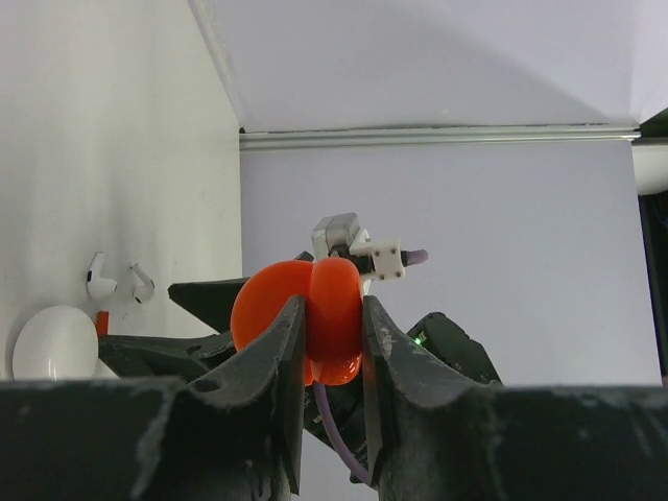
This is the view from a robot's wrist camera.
What's the range from the camera to the surface at (5, 208)? Report lengths in meters.
=> ~0.19 m
Which of these is closer to the viewer: the surface at (423, 69) or the surface at (46, 18)?
=> The surface at (46, 18)
Kindly provide the distance between the surface at (518, 236) and the surface at (423, 69). Report lengths in meters.
=> ~0.44 m
Quick one: depth of the surface at (467, 137)? Report lengths in meters.
=> ~0.92 m
Compute the depth of the surface at (199, 205) in camera coordinates. Report lengths in meters.
=> ~0.52 m
how far apart the surface at (5, 208) and the surface at (467, 137)
Report lengths in meters.
=> ~0.88 m
What's the z-distance of the surface at (518, 236) from the camera? Report lengths in meters.
=> ~0.92 m
If you stretched a string from the surface at (46, 18) straight to the surface at (611, 339), how long would it be? Report lengths in meters.
=> ~1.08 m
